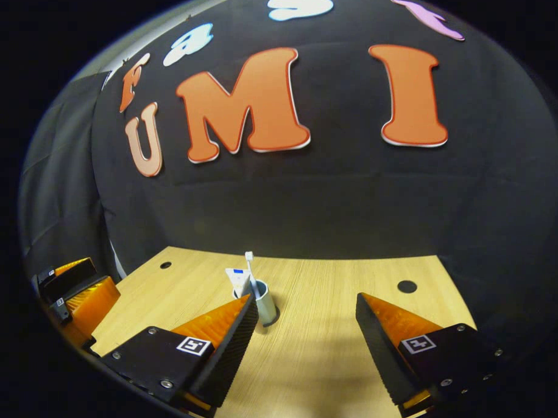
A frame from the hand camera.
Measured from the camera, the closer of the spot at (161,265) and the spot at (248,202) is the spot at (248,202).
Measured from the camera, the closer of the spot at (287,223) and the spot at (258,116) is the spot at (258,116).
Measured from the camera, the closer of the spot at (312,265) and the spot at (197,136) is the spot at (197,136).
